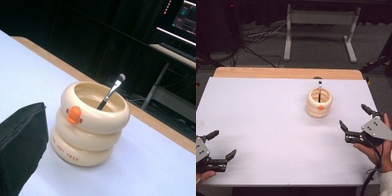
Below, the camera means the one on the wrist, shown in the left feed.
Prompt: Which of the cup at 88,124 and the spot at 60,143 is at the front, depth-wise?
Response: cup at 88,124

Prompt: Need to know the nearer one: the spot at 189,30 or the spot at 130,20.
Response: spot at 189,30

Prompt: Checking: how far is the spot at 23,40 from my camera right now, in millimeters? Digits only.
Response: 683

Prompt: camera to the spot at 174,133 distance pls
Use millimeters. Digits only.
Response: 490

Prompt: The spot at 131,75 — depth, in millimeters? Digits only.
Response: 2153

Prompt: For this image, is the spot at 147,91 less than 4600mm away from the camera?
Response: yes

